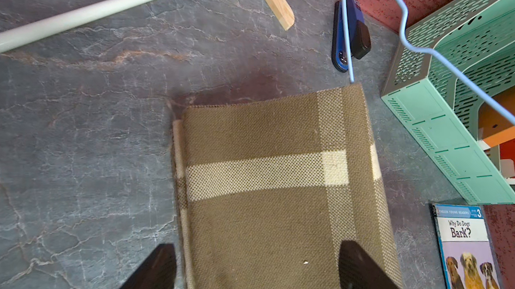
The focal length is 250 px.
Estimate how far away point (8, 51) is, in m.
0.217
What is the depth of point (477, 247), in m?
0.490
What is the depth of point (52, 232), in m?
0.198
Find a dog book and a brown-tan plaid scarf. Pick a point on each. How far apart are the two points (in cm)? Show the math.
Dog book: at (473, 284), depth ≈ 45.7 cm
Brown-tan plaid scarf: at (280, 188), depth ≈ 21.1 cm
Difference across the image ≈ 45.1 cm
Depth difference = 45.7 - 21.1 = 24.6 cm
Straight-line distance = sqrt(difference across the image^2 + depth difference^2) = sqrt(45.1^2 + 24.6^2) = 51.4 cm
